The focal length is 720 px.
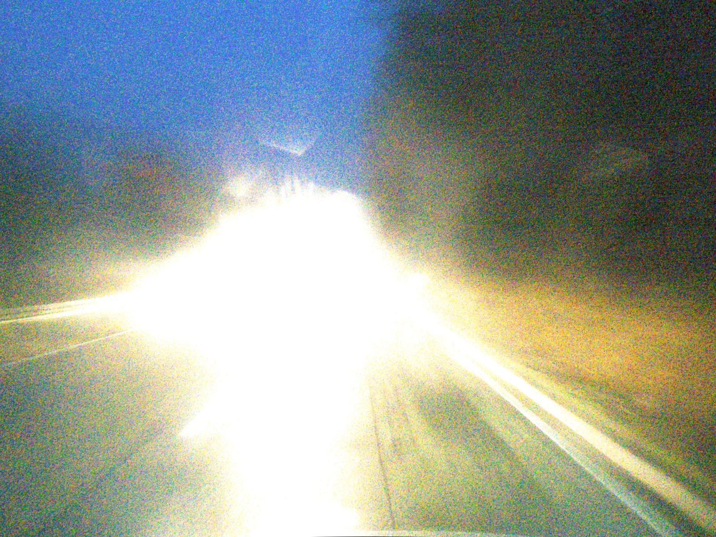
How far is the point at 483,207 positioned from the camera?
1382 inches

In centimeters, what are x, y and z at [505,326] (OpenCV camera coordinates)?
(357, 133, 1739)

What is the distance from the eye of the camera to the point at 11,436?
6.71 meters

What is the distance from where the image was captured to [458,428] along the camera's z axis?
733cm

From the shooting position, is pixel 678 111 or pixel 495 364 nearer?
pixel 495 364

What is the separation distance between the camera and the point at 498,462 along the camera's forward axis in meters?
6.09

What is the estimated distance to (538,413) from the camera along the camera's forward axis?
25.7 feet

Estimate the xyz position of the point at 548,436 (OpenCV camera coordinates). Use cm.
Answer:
(184, 154, 693)

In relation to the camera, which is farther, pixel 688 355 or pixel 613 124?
pixel 613 124

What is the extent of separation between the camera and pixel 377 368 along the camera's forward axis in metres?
12.0

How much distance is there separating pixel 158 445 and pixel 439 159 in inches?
1352

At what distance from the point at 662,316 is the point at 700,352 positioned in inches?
73.7

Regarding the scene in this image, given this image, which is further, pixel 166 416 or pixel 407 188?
pixel 407 188

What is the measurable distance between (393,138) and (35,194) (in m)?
35.5

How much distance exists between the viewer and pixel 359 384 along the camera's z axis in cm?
992

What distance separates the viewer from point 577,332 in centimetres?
1317

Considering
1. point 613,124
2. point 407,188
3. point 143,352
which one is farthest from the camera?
point 407,188

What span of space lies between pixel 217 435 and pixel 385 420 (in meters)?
1.77

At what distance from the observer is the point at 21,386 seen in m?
9.47

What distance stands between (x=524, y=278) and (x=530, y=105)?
5105 mm

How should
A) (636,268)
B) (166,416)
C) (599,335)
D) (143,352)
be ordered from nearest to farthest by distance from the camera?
(166,416) < (599,335) < (143,352) < (636,268)

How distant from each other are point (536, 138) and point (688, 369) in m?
17.5

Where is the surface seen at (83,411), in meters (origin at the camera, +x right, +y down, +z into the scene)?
(-2.96, 1.47, 7.85)
